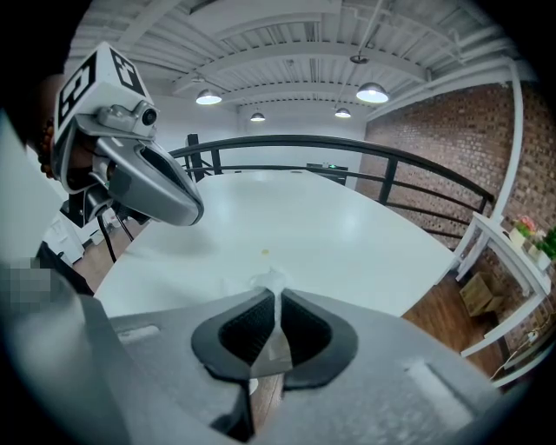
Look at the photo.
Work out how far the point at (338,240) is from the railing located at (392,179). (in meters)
About 0.972 m.

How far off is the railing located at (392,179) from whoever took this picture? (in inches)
About 29.2 in.

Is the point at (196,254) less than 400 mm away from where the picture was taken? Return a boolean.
True

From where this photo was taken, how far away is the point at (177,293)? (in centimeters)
About 11.1 cm.

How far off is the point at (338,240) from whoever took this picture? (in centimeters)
About 19.3 cm.

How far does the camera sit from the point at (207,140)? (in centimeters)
About 381.7 cm.

